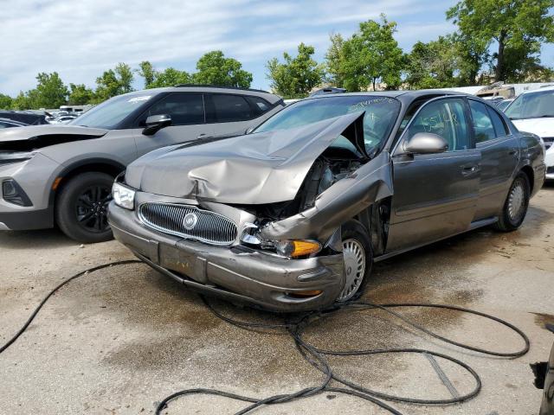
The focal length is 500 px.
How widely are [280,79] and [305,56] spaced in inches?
126

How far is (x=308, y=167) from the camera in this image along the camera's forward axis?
314 cm

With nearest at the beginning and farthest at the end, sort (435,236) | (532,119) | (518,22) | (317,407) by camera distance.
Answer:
(317,407) → (435,236) → (532,119) → (518,22)

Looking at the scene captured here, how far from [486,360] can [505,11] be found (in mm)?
46562

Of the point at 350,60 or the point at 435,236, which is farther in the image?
the point at 350,60

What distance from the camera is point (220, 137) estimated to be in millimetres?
4594

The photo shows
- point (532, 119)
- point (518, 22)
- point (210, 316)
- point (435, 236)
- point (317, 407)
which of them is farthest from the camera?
point (518, 22)

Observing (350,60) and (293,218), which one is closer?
(293,218)

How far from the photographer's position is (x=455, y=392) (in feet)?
8.79

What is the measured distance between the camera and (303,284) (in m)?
2.99

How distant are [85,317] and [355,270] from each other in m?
2.01

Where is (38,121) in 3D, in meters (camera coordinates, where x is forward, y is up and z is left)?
(15.45, 2.69, 7.44)

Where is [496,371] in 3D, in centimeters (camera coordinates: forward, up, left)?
(291, -96, -129)

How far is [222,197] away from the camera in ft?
10.5

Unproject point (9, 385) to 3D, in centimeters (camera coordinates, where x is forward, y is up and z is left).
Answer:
(274, -98, 148)

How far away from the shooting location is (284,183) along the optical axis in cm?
310

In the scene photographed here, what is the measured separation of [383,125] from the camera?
13.5 ft

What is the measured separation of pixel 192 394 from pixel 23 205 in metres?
3.29

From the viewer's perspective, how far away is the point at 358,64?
42281mm

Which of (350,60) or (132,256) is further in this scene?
(350,60)

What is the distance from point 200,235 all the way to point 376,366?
138cm

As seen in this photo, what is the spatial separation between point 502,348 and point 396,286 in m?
1.17

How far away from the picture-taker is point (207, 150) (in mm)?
3770
